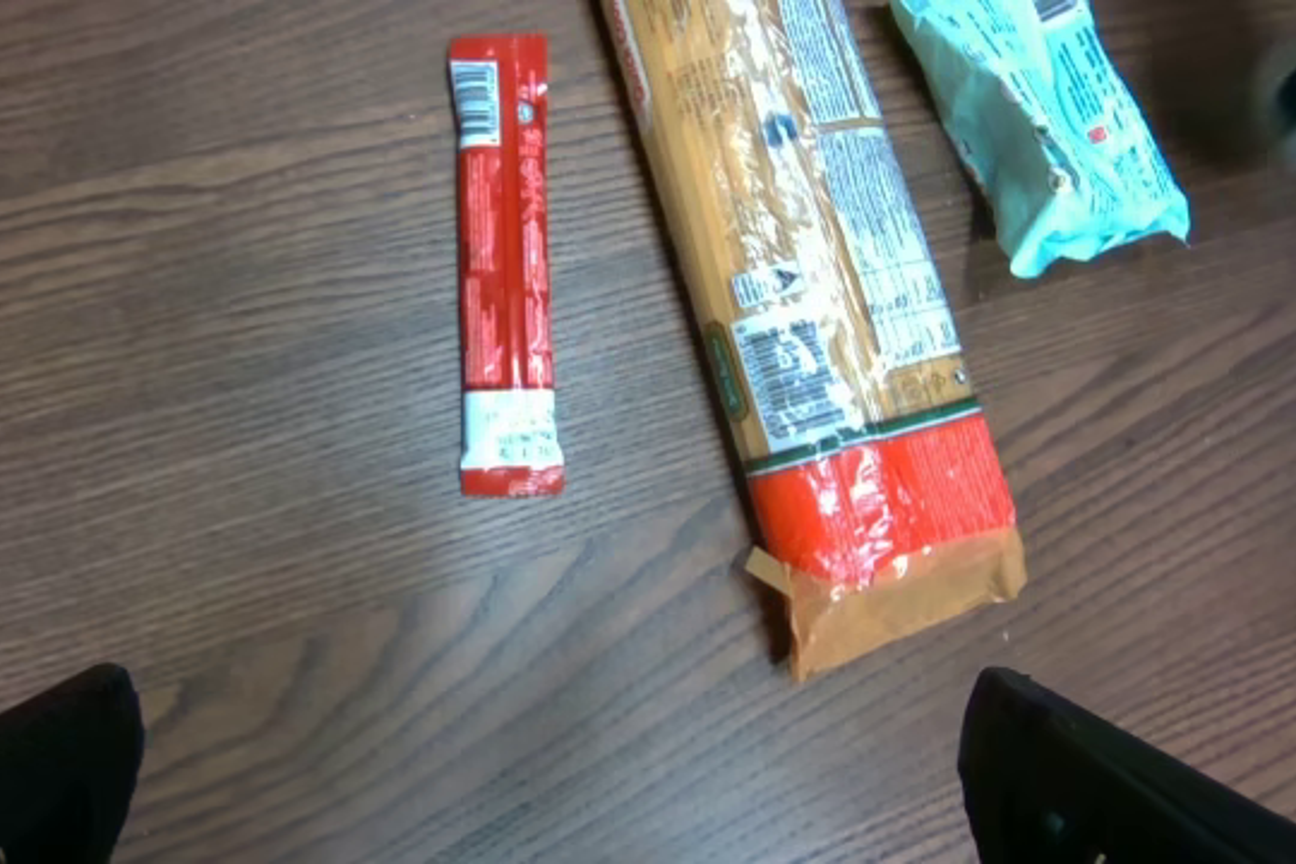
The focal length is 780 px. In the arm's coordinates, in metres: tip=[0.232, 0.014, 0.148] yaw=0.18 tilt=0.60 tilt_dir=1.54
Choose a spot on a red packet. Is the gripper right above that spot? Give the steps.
Red packet: pixel (514, 459)
Spot straight below the gripper: (465, 600)
Gap right in the picture ≈ 0.014 m
Gap up in the picture ≈ 0.045 m
Picture right, in the arm's axes = (cos(yaw), sin(yaw)) = (cos(0.18), sin(0.18)) = (0.984, 0.179)
Picture up, in the arm's axes = (-sin(yaw), cos(yaw)) = (-0.179, 0.984)
Move = gap right * picture right + gap up * picture up = 0.014 * (0.984, 0.179) + 0.045 * (-0.179, 0.984) = (0.006, 0.047) m
Goal = tip + move = (0.232, 0.014) + (0.006, 0.047) = (0.238, 0.061) m
Length of the move = sqrt(0.006^2 + 0.047^2) = 0.047 m
Lined up (within 0.02 m)? 0.047 >= 0.02, so no
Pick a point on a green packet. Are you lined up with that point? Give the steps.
Green packet: pixel (1035, 104)
Spot straight below the gripper: (465, 600)
Gap right in the picture ≈ 0.191 m
Gap up in the picture ≈ 0.171 m
Picture right, in the arm's axes = (cos(yaw), sin(yaw)) = (cos(0.18), sin(0.18)) = (0.984, 0.179)
Picture up, in the arm's axes = (-sin(yaw), cos(yaw)) = (-0.179, 0.984)
Move = gap right * picture right + gap up * picture up = 0.191 * (0.984, 0.179) + 0.171 * (-0.179, 0.984) = (0.157, 0.202) m
Goal = tip + move = (0.232, 0.014) + (0.157, 0.202) = (0.389, 0.216) m
Length of the move = sqrt(0.157^2 + 0.202^2) = 0.256 m
Lined up (within 0.02 m)? 0.256 >= 0.02, so no
